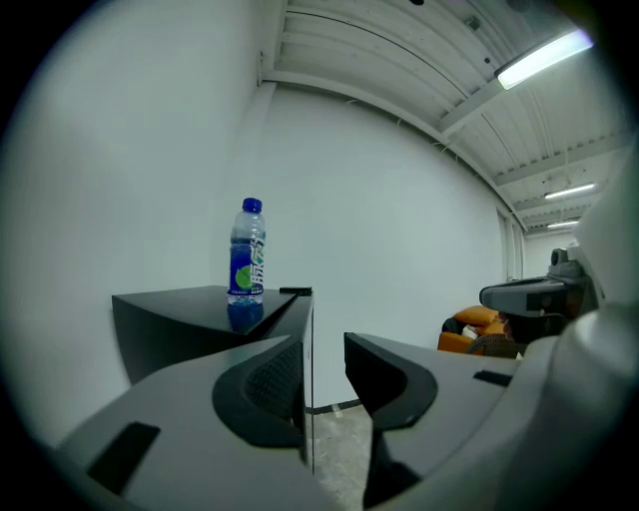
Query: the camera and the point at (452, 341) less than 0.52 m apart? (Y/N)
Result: N
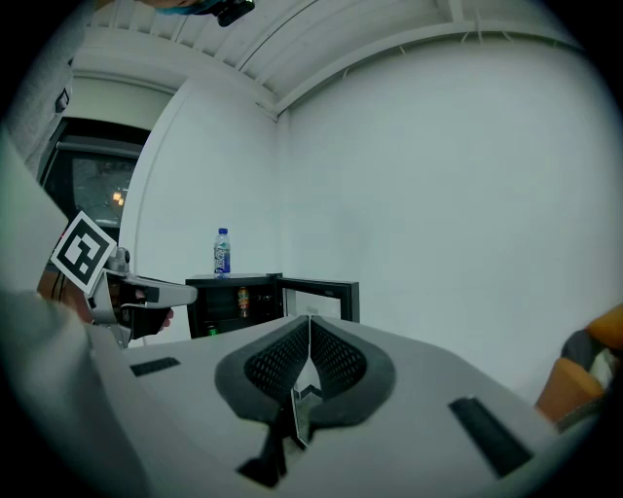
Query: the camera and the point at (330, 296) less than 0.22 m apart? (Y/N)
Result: N
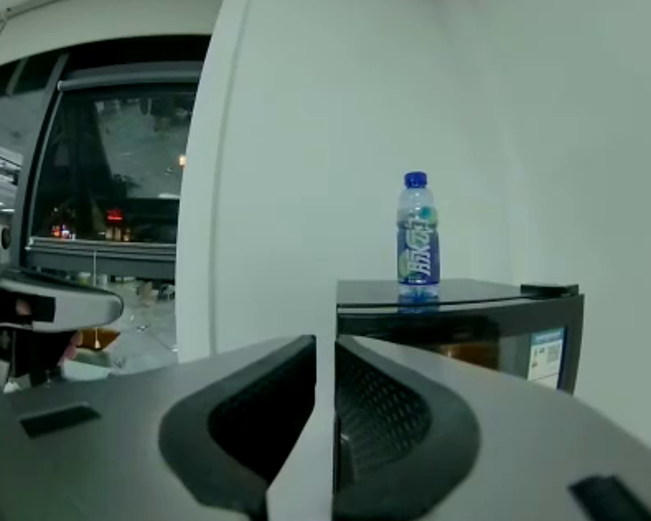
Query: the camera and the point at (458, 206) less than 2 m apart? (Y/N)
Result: Y
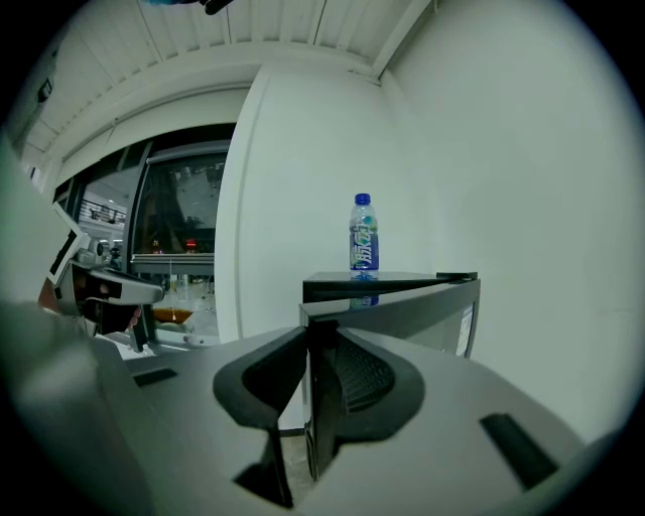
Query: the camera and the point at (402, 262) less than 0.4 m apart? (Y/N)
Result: N
